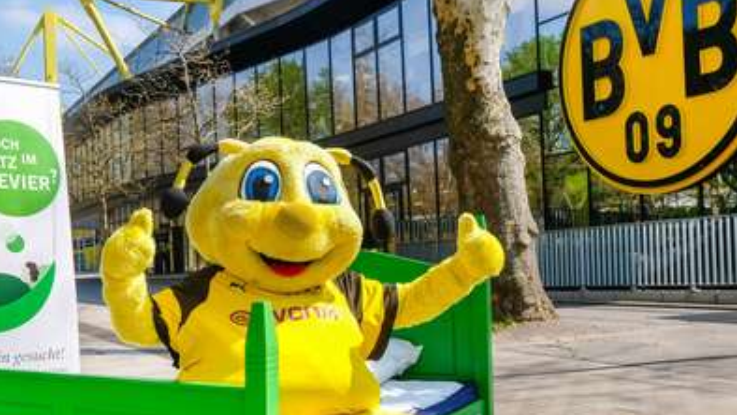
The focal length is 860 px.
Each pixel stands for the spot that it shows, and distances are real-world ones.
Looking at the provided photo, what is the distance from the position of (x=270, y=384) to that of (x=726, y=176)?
653 inches

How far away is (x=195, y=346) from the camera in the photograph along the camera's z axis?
330 cm

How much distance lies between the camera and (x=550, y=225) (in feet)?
71.4

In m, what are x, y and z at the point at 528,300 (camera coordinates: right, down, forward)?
(2.20, 1.28, 11.99)

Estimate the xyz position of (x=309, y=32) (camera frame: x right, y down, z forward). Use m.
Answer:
(-2.28, -6.67, 33.13)

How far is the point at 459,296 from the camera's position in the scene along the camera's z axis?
3.85 m

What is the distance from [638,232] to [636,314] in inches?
170

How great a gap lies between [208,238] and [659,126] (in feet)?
51.1

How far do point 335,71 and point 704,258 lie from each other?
60.7ft

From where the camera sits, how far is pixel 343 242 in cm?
337

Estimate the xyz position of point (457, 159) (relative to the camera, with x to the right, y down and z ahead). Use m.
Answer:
(1.26, -0.67, 12.42)

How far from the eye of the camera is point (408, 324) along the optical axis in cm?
388

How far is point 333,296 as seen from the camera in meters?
3.57

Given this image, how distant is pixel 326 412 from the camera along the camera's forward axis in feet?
10.7

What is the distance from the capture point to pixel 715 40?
1634 cm

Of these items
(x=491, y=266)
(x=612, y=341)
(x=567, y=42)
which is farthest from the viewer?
(x=567, y=42)

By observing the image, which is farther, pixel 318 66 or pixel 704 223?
pixel 318 66

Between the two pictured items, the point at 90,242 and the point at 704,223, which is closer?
the point at 704,223

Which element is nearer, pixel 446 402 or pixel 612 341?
pixel 446 402

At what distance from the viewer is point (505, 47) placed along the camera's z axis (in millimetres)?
23427

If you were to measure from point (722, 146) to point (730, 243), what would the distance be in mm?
1794

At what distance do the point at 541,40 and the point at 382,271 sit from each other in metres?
18.3

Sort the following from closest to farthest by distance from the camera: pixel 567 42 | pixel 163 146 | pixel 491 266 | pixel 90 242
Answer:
1. pixel 491 266
2. pixel 567 42
3. pixel 163 146
4. pixel 90 242
